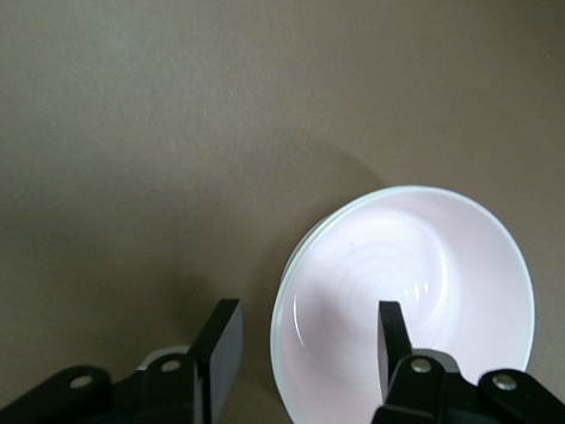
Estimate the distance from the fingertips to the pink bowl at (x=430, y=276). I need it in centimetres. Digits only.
9.4
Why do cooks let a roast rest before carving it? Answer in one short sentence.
Resting helps the meat keep its juices when it is cut.
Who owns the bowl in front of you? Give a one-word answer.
Unknown.
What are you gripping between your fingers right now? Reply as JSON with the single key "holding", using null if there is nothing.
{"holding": null}
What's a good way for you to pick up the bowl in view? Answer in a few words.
Grip its rim gently.
